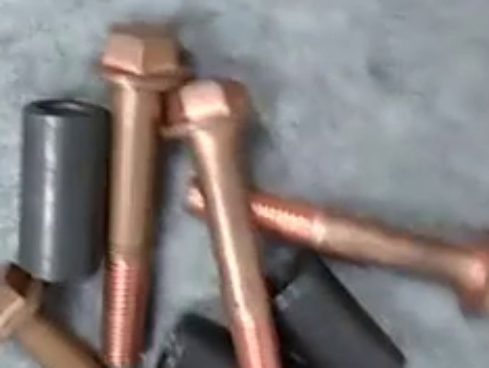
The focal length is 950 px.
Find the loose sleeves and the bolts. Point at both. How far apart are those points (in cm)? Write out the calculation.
Loose sleeves: pixel (61, 191), depth ≈ 18.7 cm
Bolts: pixel (239, 256), depth ≈ 19.4 cm
Gap across the image ≈ 3.7 cm
Depth gap = 19.4 - 18.7 = 0.7 cm
Total distance = √(gap across the image² + depth gap²) = √(3.7² + 0.7²) = 3.8 cm
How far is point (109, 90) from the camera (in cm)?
19.4
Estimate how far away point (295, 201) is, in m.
0.200
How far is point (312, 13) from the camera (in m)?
0.192
